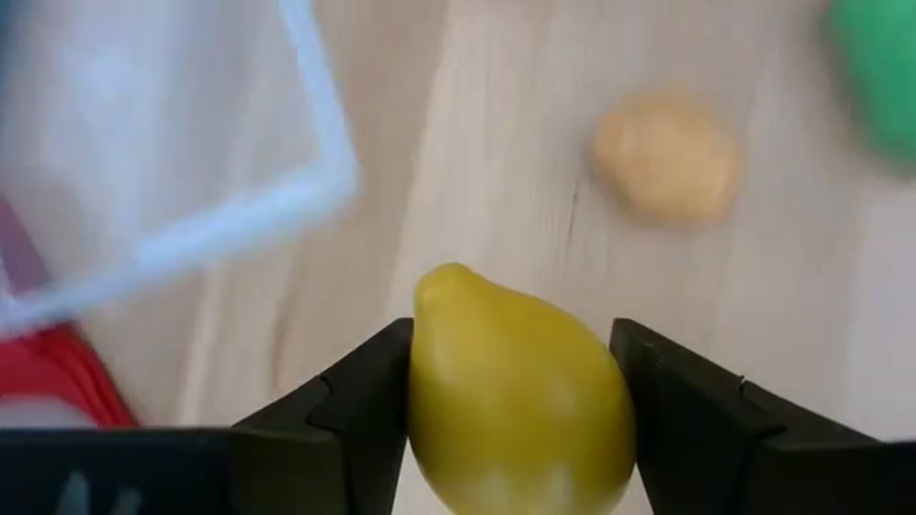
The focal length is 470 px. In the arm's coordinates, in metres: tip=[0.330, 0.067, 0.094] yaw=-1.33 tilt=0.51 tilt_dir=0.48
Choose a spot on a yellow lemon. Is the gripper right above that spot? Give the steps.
Yellow lemon: at (523, 424)
Spot straight below the gripper: (505, 342)
Error right in the image ≈ 0.005 m
Error up in the image ≈ -0.012 m
Image right, in the arm's axes = (cos(yaw), sin(yaw)) = (cos(-1.33), sin(-1.33)) = (0.238, -0.971)
Image up, in the arm's axes = (-sin(yaw), cos(yaw)) = (0.971, 0.238)
Move = error right * image right + error up * image up = 0.005 * (0.238, -0.971) + (-0.012) * (0.971, 0.238) = (-0.010, -0.008) m
Target = tip + move = (0.330, 0.067) + (-0.010, -0.008) = (0.320, 0.059) m
Length of the move = sqrt((-0.010)^2 + (-0.008)^2) = 0.013 m
Lined up (within 0.02 m)? 0.013 < 0.02, so yes
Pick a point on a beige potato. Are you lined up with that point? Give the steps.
Beige potato: at (666, 152)
Spot straight below the gripper: (505, 342)
Error right in the image ≈ 0.058 m
Error up in the image ≈ 0.068 m
Image right, in the arm's axes = (cos(yaw), sin(yaw)) = (cos(-1.33), sin(-1.33)) = (0.238, -0.971)
Image up, in the arm's axes = (-sin(yaw), cos(yaw)) = (0.971, 0.238)
Move = error right * image right + error up * image up = 0.058 * (0.238, -0.971) + 0.068 * (0.971, 0.238) = (0.080, -0.040) m
Target = tip + move = (0.330, 0.067) + (0.080, -0.040) = (0.410, 0.027) m
Length of the move = sqrt(0.080^2 + (-0.040)^2) = 0.089 m
Lined up (within 0.02 m)? 0.089 >= 0.02, so no
